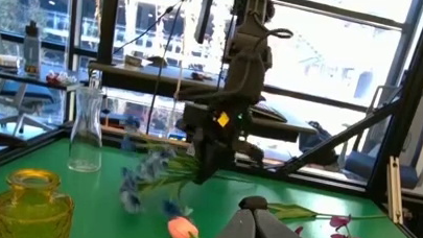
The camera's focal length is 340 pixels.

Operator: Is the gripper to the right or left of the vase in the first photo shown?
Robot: right
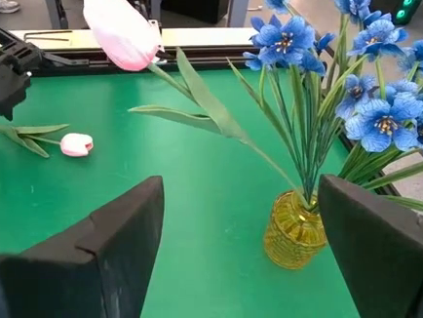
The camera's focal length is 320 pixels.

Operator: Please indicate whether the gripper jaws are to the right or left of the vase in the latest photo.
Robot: left
